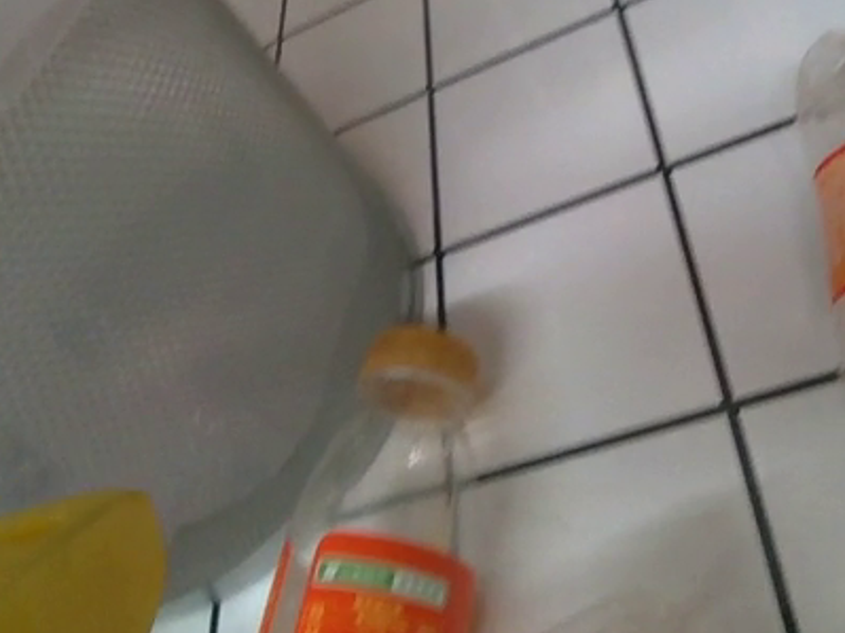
1. in the image, relative to the orange-labelled bottle located at (367, 585), is the bin located at (62, 276) left or right?
Left
2. With respect to the image's vertical axis, is the bin located at (62, 276) displaced down or up from the orange-labelled bottle located at (367, 585)?
Up
